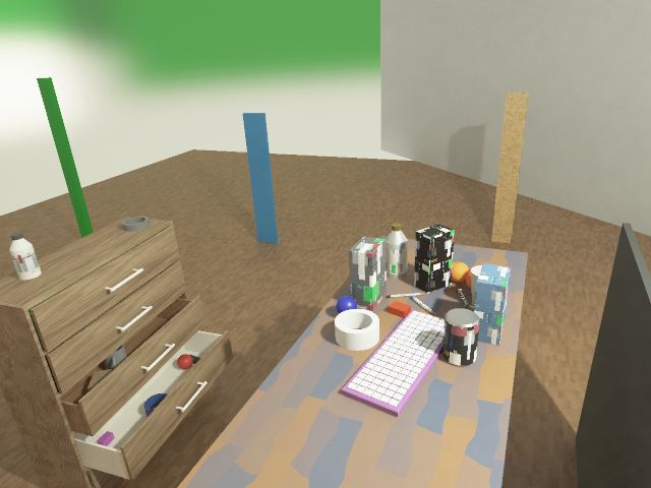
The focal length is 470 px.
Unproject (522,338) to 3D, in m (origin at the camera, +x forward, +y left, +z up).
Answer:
(2.354, -0.991, -0.474)

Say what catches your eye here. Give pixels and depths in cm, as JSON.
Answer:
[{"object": "keyboard", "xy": [399, 364], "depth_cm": 103.5}, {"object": "bottle", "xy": [396, 253], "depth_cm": 139.7}, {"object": "box", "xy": [491, 301], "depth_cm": 106.9}]

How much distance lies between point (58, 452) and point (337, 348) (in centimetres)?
109.3

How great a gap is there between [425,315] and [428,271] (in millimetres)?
151

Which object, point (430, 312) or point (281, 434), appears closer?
point (281, 434)

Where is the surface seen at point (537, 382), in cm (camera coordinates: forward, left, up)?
(205.3, -93.1, -61.0)

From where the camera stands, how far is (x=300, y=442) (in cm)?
87.0

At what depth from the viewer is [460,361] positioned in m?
1.03

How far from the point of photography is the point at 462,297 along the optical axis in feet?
4.22

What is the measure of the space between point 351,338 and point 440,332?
8.71 inches

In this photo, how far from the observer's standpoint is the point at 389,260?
1418 mm

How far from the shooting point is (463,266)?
1.37 m

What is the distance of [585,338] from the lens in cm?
232.7

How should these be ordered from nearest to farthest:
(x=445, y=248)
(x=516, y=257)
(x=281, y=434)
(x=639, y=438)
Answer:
(x=281, y=434) < (x=639, y=438) < (x=445, y=248) < (x=516, y=257)

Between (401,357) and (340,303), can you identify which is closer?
(401,357)

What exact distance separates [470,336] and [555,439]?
1085mm

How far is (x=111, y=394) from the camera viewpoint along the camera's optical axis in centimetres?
153.0

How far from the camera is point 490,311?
108.0 cm
